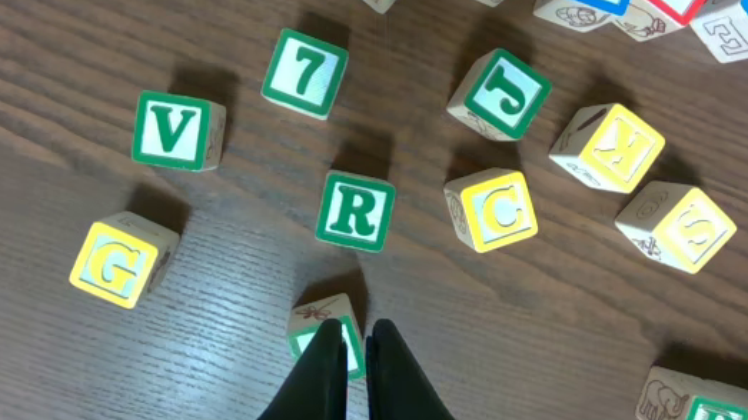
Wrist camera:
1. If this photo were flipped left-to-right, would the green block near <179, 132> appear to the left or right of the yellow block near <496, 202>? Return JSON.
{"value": "right"}
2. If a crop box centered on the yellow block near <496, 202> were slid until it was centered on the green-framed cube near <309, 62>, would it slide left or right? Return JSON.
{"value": "left"}
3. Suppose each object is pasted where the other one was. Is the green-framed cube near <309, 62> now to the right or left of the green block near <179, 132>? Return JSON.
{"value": "left"}
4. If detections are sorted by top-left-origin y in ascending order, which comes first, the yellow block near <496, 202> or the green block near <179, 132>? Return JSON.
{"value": "the green block"}
